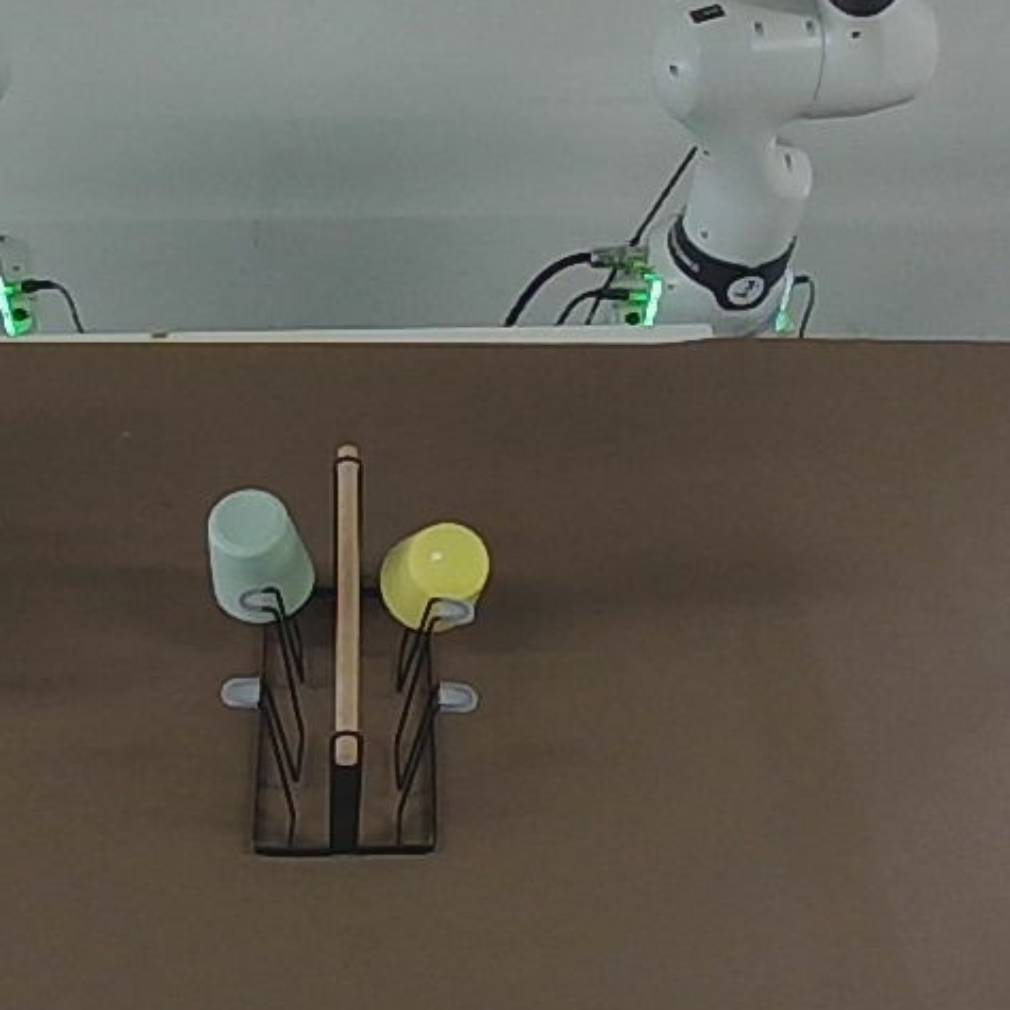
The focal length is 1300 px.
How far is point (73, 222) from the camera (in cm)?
187.3
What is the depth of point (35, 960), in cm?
89.6
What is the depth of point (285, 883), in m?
0.931
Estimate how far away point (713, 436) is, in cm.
118.4
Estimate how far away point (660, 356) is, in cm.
124.7
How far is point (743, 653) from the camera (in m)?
1.050
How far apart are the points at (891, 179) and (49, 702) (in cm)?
149.2
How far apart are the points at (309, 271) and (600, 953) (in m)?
1.318
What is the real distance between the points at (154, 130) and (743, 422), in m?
0.964
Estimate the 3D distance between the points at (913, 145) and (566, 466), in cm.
104.5
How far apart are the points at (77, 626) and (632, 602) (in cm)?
45.5
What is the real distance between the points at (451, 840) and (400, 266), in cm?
122.4
